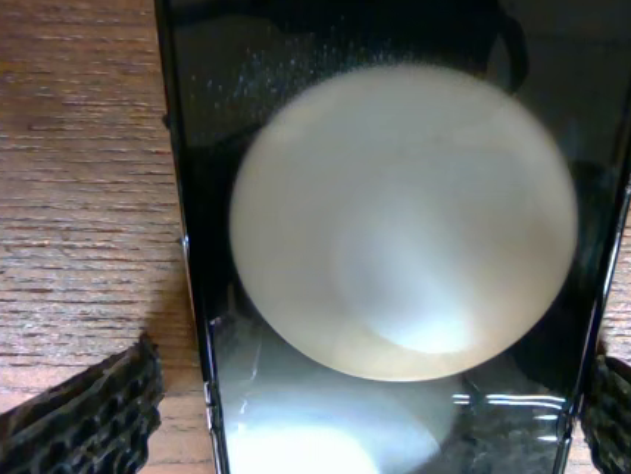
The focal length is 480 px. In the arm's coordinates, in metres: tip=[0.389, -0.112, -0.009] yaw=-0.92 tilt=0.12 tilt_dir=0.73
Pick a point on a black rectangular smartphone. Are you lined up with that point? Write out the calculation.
Black rectangular smartphone: pixel (544, 18)
Where the gripper would land: (375, 379)
Error right in the image: about 0.024 m
Error up in the image: about 0.067 m
Image right, in the arm's axes = (cos(yaw), sin(yaw)) = (cos(-0.92), sin(-0.92)) = (0.606, -0.796)
Image up, in the arm's axes = (-sin(yaw), cos(yaw)) = (0.796, 0.606)
Move = error right * image right + error up * image up = 0.024 * (0.606, -0.796) + 0.067 * (0.796, 0.606) = (0.068, 0.021) m
Goal = tip + move = (0.389, -0.112) + (0.068, 0.021) = (0.457, -0.091) m
Distance to move = sqrt(0.068^2 + 0.021^2) = 0.071 m
Lined up (within 0.02 m)? 0.071 >= 0.02, so no
